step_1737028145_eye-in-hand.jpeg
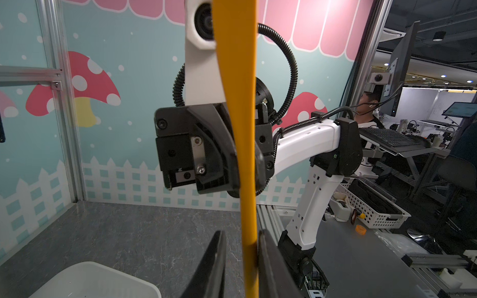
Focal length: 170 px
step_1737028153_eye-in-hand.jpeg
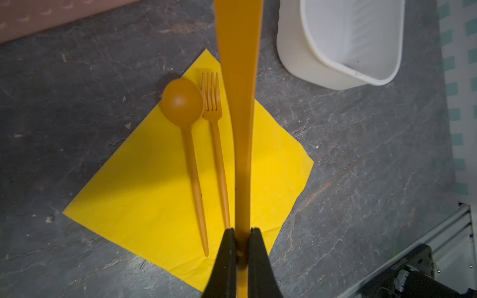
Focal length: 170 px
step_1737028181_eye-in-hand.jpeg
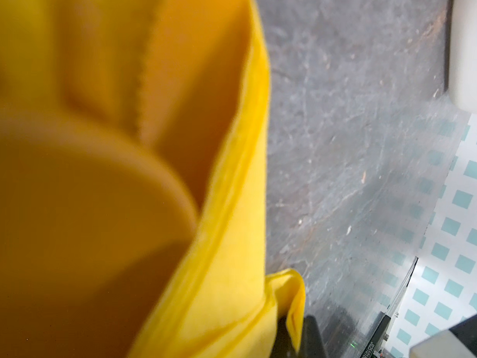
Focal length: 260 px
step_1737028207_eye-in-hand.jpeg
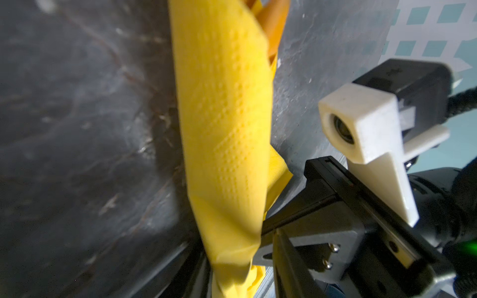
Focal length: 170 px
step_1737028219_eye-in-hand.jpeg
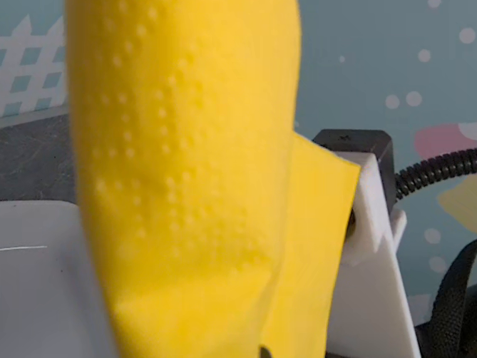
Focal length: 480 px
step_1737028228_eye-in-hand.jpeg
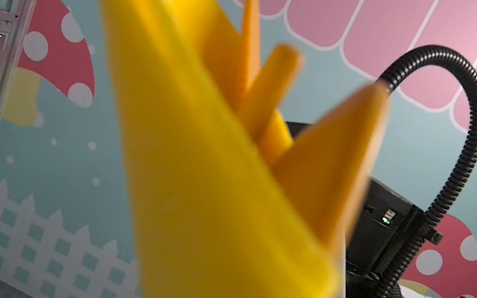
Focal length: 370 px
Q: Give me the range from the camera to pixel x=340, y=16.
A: Approx. 63.1 centimetres.
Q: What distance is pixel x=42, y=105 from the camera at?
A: Approx. 71.3 centimetres.
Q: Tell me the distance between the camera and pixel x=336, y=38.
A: Approx. 63.6 centimetres.
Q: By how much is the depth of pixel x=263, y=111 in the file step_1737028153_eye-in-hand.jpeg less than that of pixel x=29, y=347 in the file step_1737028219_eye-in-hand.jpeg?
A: 28.9 centimetres.
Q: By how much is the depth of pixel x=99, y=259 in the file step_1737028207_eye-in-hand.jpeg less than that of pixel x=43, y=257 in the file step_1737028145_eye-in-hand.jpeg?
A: 42.0 centimetres.
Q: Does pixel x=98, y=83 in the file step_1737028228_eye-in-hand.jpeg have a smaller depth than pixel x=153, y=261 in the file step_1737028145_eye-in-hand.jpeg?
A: No.
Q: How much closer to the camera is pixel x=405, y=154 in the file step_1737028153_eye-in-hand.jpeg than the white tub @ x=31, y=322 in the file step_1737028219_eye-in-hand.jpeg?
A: 18.9 centimetres.
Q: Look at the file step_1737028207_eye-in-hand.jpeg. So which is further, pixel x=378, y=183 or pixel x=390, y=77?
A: Pixel x=378, y=183.
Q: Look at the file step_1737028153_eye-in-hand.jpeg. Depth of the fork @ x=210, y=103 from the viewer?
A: Approx. 18.7 centimetres.
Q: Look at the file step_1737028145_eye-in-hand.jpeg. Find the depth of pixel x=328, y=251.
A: Approx. 61.3 centimetres.
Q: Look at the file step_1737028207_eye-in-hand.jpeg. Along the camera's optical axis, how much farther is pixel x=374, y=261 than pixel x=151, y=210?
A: Approx. 4.4 centimetres.
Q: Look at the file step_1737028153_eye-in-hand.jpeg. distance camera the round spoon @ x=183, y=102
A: Approx. 16.7 centimetres.
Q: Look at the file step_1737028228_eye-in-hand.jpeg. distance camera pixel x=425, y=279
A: Approx. 67.5 centimetres.
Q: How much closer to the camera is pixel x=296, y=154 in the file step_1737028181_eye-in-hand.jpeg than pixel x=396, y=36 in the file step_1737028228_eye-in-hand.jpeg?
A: 56.0 centimetres.
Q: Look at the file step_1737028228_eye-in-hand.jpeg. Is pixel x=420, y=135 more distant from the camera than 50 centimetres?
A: Yes.
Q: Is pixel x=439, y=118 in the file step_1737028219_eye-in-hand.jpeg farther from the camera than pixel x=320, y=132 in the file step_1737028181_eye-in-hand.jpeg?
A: Yes.
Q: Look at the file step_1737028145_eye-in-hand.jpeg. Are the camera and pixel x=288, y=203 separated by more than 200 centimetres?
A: No.
